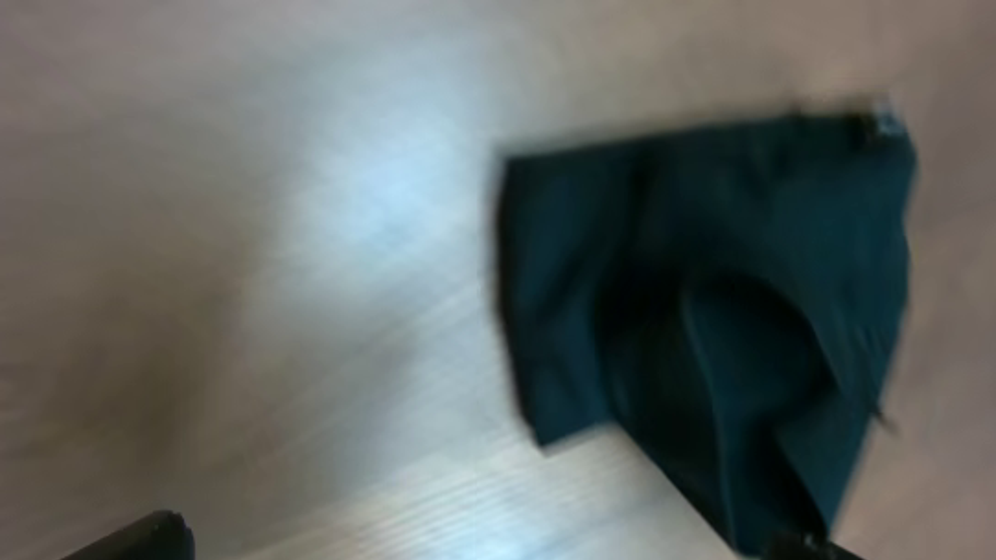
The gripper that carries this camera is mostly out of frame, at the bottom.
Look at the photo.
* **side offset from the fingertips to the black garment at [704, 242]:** 10.9 cm right.
